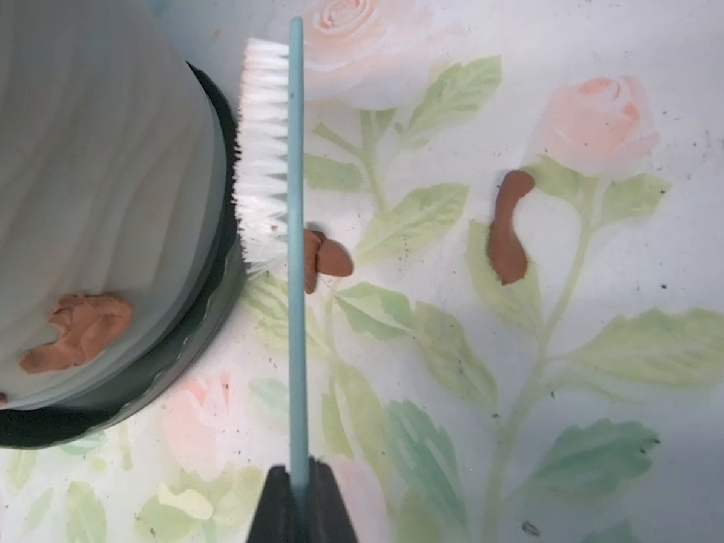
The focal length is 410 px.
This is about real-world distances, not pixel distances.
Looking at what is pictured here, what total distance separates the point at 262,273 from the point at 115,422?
3.85 inches

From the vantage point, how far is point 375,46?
0.766 feet

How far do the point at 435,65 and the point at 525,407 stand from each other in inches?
6.31

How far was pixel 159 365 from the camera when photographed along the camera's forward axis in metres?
0.180

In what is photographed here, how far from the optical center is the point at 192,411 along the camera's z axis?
0.190m

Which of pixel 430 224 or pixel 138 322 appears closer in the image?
pixel 138 322

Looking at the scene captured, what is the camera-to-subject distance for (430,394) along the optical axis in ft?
0.588

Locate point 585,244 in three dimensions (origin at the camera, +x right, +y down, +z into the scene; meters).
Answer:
(0.089, -0.011, 0.188)

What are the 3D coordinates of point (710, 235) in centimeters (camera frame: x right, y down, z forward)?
(13.0, -1.4, 18.3)

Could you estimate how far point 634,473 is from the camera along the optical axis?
0.542 feet

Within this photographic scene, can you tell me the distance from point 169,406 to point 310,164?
13.7 centimetres

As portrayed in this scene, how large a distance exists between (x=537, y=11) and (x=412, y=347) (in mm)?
174

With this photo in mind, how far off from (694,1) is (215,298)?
0.842 ft

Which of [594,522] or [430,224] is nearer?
[594,522]

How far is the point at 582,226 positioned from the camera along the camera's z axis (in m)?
0.190

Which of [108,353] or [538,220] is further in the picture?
[538,220]

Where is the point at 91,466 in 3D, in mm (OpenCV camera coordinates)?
(-136, 92, 189)

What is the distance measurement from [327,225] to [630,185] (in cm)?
12.9

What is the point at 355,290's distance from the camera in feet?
0.640

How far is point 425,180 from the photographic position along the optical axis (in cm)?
20.6

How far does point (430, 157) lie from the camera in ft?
0.684
